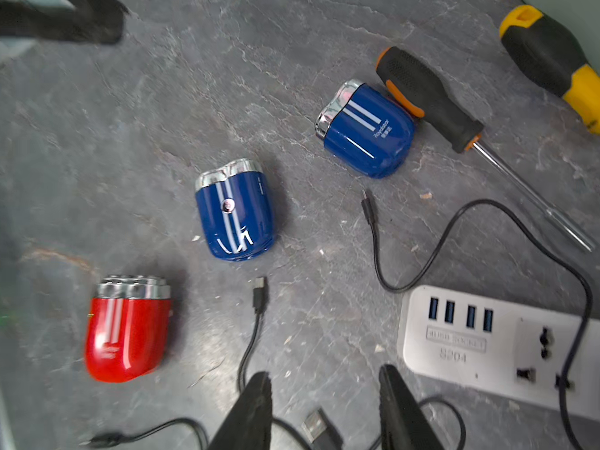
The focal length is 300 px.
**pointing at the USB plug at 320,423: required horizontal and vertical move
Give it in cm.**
Left: 0.2 cm and down: 11.6 cm

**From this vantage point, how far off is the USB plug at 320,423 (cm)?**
Approximately 20.4 cm

